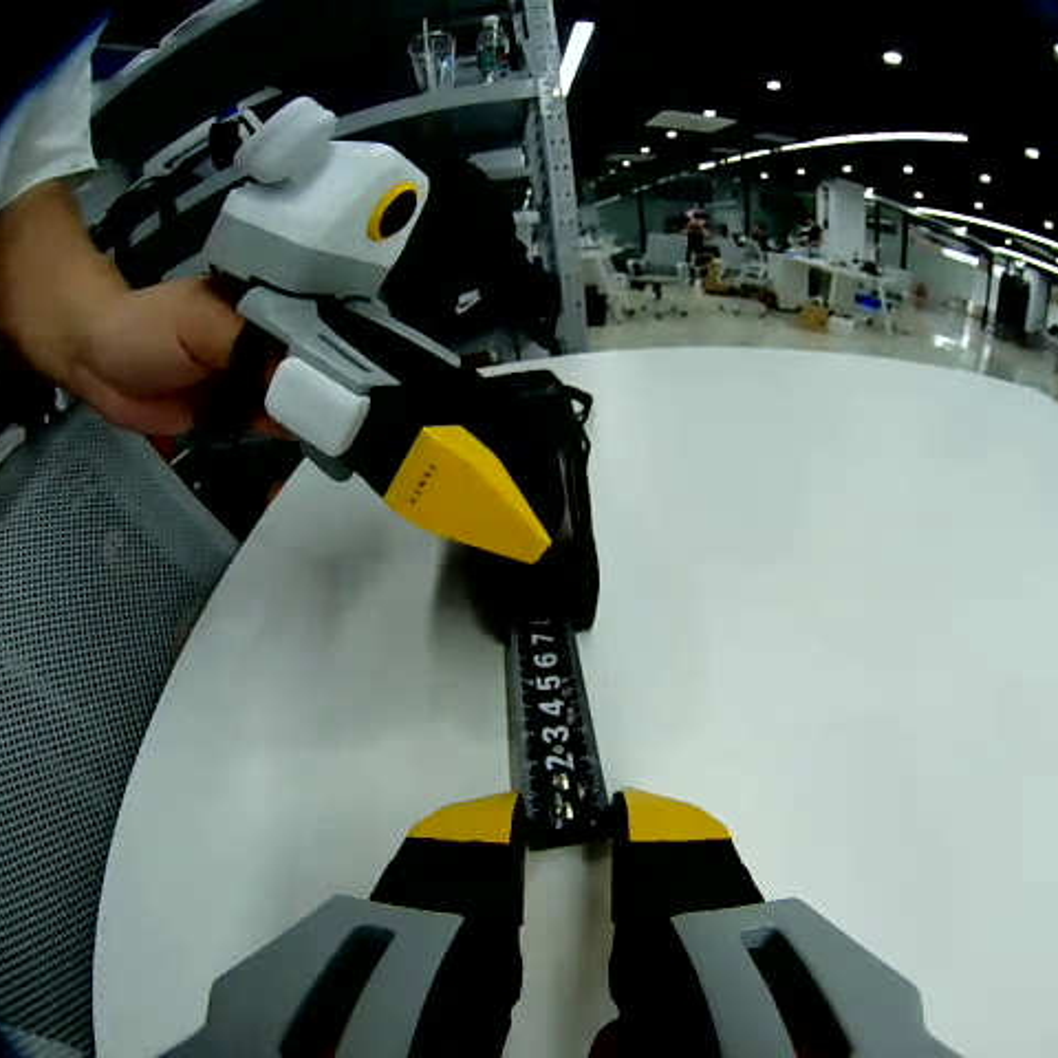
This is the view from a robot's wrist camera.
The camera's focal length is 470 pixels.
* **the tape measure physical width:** 2 cm
